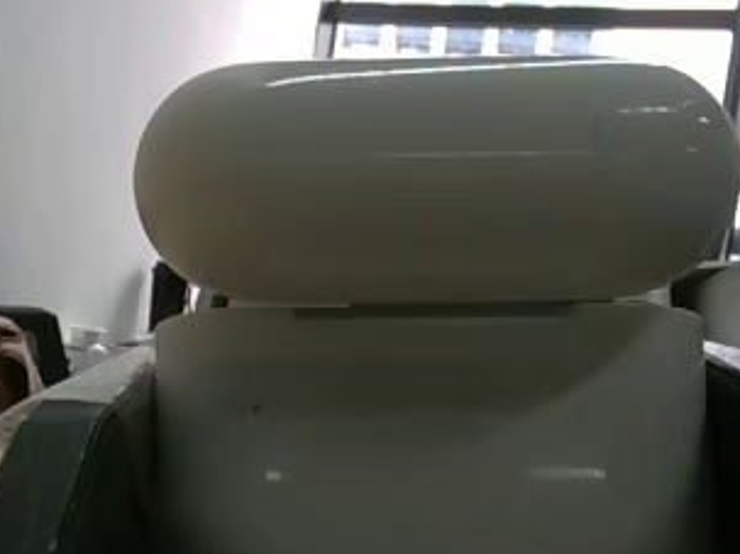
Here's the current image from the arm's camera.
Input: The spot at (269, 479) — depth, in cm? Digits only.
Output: 8.4
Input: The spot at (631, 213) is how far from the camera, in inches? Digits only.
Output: 3.1
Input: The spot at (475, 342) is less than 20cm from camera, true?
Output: Yes.
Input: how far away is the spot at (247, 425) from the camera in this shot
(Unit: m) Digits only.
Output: 0.086
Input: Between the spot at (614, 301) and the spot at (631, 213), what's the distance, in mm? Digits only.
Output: 11
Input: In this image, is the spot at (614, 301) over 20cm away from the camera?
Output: No.
